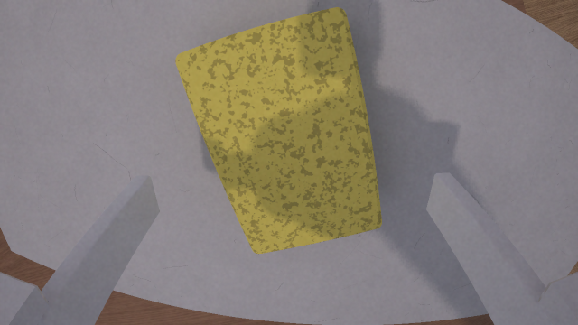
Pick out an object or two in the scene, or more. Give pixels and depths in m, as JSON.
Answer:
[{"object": "sponge", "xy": [287, 129], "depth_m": 0.121}]

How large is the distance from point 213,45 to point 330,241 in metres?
0.139

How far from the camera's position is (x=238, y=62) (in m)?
0.108

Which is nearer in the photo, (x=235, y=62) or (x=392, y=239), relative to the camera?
(x=235, y=62)

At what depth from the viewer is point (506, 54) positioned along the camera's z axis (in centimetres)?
12.9

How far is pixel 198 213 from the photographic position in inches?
6.91

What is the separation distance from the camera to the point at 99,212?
0.582 ft

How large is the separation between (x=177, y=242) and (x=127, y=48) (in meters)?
0.130

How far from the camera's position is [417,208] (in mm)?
175

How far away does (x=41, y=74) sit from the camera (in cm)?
13.2

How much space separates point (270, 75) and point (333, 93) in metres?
0.026

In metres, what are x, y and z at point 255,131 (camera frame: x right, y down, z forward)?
(-0.014, -0.013, 0.121)

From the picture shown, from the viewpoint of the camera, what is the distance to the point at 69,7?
116 mm

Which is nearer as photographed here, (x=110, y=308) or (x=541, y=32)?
(x=541, y=32)

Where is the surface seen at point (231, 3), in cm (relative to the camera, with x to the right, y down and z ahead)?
(-2.7, -7.6, 12.2)

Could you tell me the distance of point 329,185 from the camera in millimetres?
133

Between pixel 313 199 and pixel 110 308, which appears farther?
pixel 110 308

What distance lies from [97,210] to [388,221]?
0.667 ft
